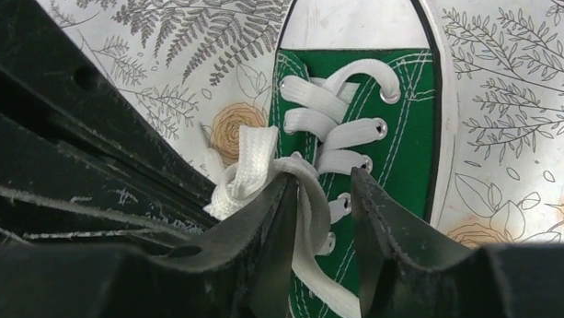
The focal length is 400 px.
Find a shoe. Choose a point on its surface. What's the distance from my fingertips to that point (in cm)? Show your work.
Where the fingertips would meet: at (322, 178), depth ≈ 14.9 cm
Shoe: at (362, 110), depth ≈ 17.3 cm
Ahead = object depth − fingertip depth = 17.3 − 14.9 = 2.4 cm
Right of the fingertips ≈ 1.7 cm
Down from the fingertips ≈ -2.6 cm
Distance = √(ahead² + right² + down²) = √(2.4² + 1.7² + (-2.6)²) = 3.9 cm
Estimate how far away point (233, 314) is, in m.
0.06
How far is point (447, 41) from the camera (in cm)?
20.9
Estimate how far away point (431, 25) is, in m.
0.18
